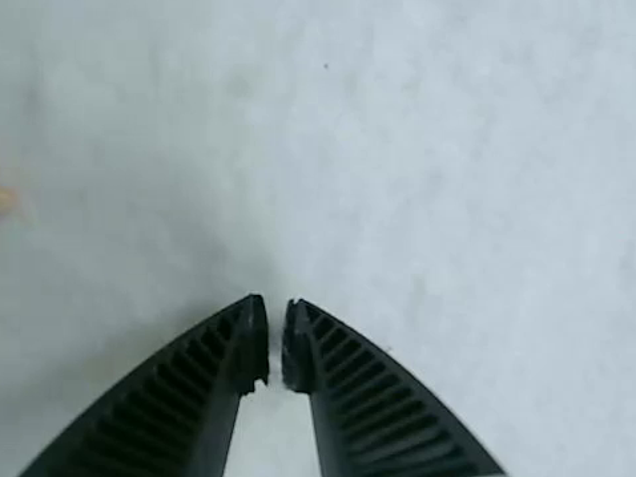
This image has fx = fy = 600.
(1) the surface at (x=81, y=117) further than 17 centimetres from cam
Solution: no
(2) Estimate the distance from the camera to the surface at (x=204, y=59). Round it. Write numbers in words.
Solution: thirteen centimetres
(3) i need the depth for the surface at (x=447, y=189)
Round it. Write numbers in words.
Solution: sixteen centimetres
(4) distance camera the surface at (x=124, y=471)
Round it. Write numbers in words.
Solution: eight centimetres
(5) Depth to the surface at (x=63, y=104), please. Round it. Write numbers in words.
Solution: twelve centimetres
